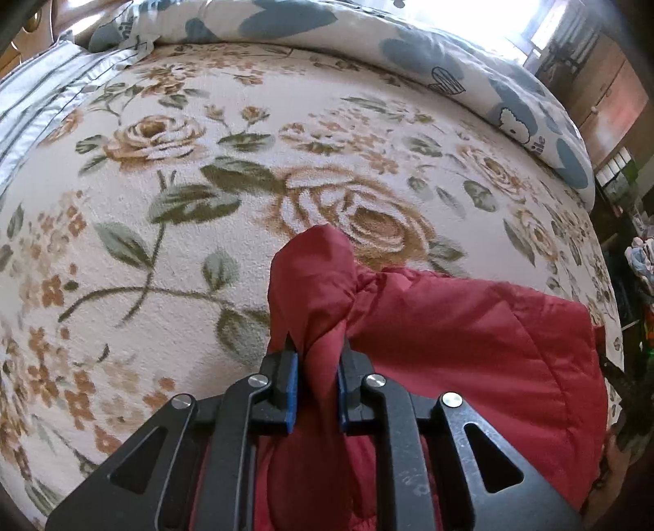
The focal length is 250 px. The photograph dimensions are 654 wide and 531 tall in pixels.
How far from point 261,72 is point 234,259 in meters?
0.38

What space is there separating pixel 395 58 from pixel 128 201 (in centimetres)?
60.4

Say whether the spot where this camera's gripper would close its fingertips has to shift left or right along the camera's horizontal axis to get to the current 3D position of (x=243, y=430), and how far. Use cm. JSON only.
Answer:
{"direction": "left", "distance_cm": 1.9}

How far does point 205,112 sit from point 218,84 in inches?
3.82

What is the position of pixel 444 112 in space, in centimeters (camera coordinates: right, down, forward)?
(29.1, -34.8, 43.1)

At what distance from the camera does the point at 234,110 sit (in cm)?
27.6

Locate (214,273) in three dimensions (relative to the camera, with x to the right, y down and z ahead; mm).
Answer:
(-78, 5, 186)

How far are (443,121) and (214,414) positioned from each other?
0.57 meters

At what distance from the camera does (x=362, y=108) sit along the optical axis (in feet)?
1.13

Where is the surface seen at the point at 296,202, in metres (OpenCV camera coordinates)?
(-0.017, -0.061, 0.231)

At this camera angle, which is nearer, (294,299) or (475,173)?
(294,299)

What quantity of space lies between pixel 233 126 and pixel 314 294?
0.27 metres

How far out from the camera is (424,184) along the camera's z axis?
285 millimetres

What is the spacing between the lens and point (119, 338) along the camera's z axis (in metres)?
0.14

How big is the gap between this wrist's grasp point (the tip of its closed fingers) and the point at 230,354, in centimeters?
7.4

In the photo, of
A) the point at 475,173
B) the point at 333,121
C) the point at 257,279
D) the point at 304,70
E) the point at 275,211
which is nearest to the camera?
the point at 257,279

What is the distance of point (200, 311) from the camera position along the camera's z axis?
0.565 feet

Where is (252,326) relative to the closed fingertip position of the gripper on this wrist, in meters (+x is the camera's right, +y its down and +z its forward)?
(-0.045, 0.009, 0.046)

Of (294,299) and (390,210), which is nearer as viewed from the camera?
(294,299)

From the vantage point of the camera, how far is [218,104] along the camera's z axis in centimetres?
27.8

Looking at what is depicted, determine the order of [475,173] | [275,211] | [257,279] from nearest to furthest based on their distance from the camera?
[257,279] < [275,211] < [475,173]

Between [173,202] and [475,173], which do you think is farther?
[475,173]

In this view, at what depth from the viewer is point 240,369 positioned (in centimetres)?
16.2

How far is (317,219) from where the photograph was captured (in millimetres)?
228

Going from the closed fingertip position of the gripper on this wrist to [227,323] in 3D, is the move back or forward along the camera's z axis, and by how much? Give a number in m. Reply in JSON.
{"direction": "forward", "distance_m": 0.043}

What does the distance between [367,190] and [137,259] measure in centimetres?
23.3

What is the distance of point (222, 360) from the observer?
161 mm
